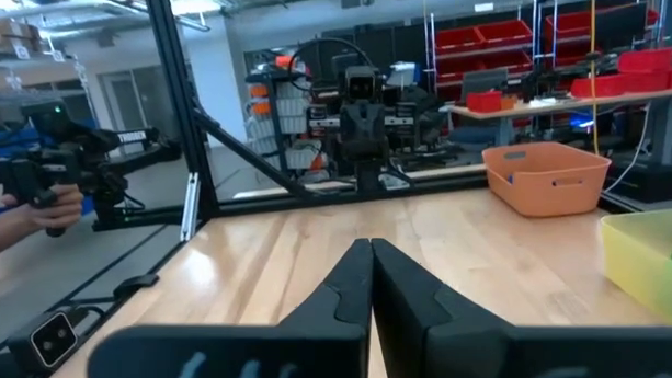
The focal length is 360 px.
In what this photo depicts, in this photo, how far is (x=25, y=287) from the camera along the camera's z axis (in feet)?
8.146

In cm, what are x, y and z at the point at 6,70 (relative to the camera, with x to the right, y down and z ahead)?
(-384.5, -137.9, 408.2)

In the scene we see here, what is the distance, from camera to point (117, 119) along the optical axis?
15.324 ft

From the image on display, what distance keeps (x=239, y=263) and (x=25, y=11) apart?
5534 millimetres

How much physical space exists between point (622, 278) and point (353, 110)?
0.397 m

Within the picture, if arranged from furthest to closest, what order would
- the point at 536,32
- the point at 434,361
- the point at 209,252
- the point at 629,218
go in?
the point at 536,32 > the point at 209,252 > the point at 629,218 > the point at 434,361

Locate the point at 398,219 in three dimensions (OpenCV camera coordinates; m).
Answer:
(0.112, 0.055, 0.638)

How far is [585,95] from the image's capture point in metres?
2.401

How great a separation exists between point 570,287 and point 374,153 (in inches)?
16.71

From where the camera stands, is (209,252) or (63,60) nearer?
(209,252)

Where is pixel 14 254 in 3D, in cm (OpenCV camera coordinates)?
(-284.8, 58.2, 308.7)

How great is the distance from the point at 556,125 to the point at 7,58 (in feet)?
20.747

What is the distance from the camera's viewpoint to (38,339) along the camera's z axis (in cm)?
35.8

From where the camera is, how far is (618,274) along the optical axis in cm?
36.8

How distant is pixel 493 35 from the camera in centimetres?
387.9

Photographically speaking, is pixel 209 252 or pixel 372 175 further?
pixel 372 175

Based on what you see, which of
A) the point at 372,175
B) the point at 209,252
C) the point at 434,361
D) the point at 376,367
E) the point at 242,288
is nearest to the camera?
the point at 434,361

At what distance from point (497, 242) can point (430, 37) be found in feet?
13.367

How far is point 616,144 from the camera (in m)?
3.470

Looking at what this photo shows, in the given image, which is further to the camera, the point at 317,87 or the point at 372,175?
the point at 372,175

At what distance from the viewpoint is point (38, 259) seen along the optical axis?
3011mm

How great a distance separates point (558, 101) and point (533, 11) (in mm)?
1990

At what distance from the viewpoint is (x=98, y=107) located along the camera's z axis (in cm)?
460.6
